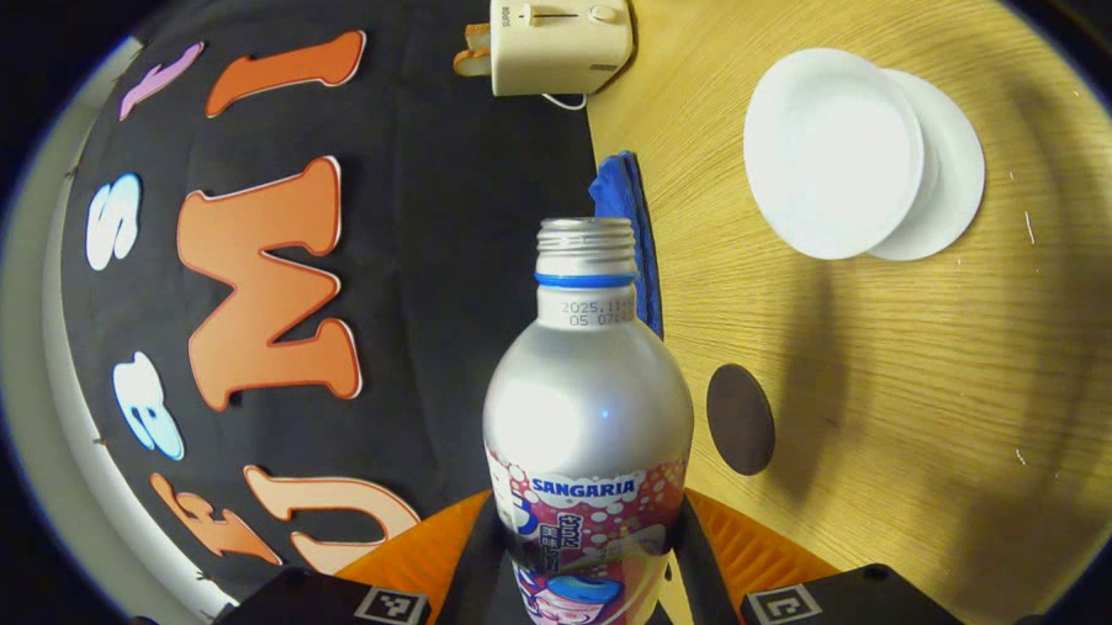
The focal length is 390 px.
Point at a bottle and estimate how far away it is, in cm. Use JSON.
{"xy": [587, 419], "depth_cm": 8.8}
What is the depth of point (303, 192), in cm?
45.4
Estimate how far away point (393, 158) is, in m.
0.490
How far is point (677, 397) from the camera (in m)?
0.099
